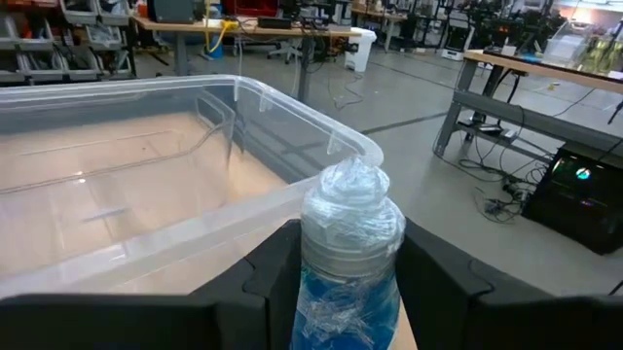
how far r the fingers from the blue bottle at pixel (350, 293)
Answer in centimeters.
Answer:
2.3 centimeters.
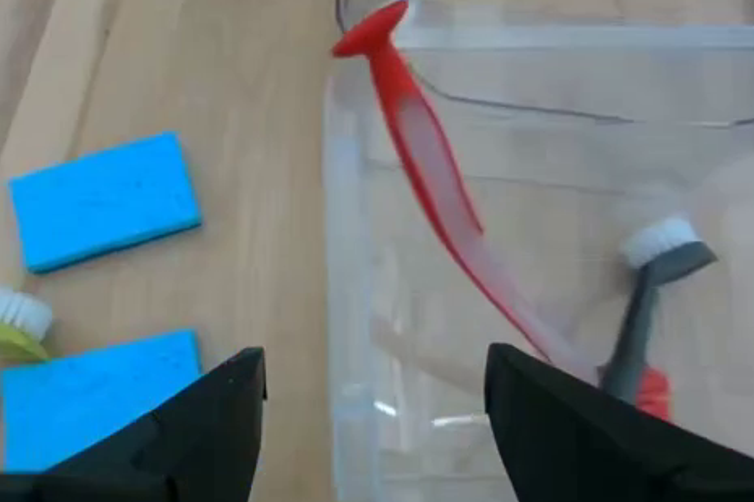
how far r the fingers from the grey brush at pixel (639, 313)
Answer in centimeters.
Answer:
25.1 centimeters.
